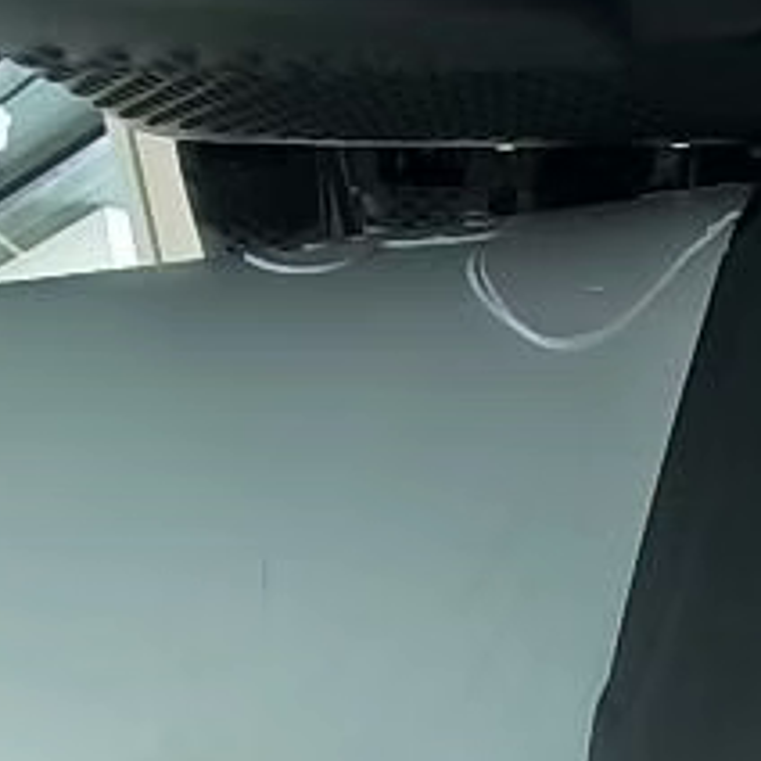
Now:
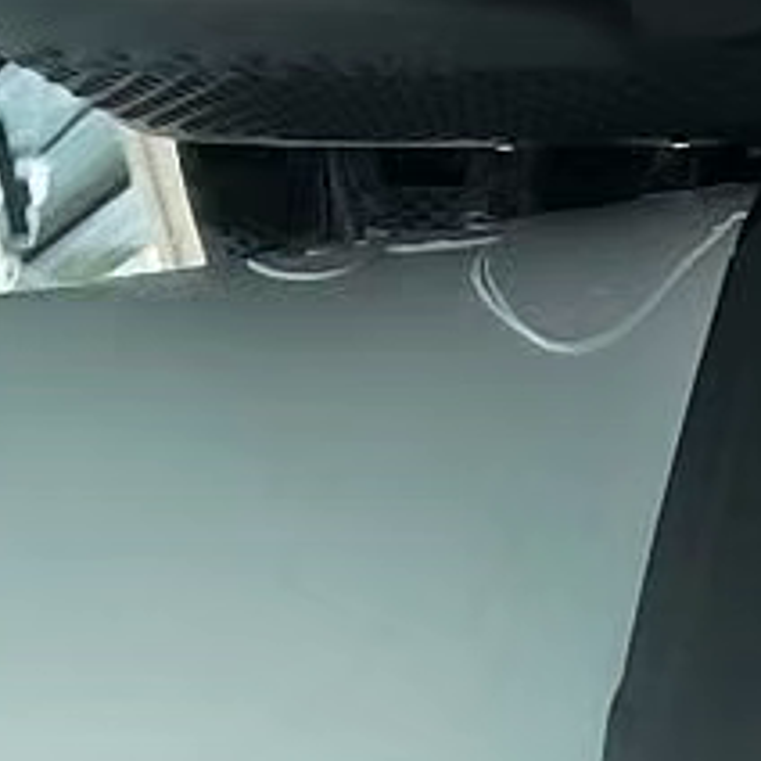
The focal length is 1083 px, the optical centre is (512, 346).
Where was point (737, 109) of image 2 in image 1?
on the gripper
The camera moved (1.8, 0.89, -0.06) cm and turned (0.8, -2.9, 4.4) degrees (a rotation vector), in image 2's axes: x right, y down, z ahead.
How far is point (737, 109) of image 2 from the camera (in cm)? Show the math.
In image 1: it moves with the camera, so can't triangulate
Depth by eye ≈ 7.8 cm
